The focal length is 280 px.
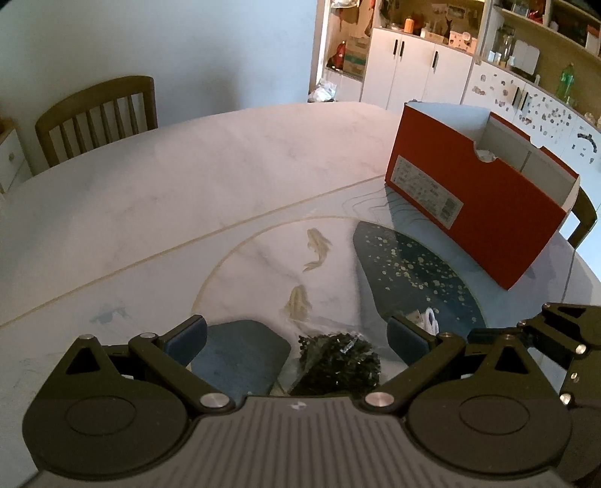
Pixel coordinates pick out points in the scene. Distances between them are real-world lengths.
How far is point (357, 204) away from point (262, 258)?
127mm

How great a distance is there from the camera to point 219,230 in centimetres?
24.9

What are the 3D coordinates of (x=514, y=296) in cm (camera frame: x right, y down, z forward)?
(23.0, 5.0, 22.9)

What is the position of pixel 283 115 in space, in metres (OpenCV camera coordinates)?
(-0.023, -0.234, 0.454)

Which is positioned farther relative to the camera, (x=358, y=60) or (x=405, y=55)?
(x=358, y=60)

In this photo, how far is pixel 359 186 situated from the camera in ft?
1.053

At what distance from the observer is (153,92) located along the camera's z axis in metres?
0.790

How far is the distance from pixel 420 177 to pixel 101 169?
41.3cm

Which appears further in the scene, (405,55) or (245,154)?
(405,55)

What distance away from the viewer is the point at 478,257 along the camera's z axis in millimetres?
254

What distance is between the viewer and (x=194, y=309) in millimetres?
191

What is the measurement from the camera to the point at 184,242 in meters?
0.236

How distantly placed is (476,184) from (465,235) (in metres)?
0.058

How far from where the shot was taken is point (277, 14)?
0.879 meters

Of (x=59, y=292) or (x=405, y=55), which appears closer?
(x=59, y=292)

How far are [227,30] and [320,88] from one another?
7.008 feet

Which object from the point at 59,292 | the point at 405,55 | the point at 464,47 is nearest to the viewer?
the point at 59,292

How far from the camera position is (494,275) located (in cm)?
24.2

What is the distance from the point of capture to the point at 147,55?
70.7 cm

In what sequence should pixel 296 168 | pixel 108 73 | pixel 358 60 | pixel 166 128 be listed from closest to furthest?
1. pixel 296 168
2. pixel 166 128
3. pixel 108 73
4. pixel 358 60

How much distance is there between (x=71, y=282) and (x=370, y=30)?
2.890m

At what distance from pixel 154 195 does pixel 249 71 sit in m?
1.009

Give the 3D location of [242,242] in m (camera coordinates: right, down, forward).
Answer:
(-0.047, -0.006, 0.241)
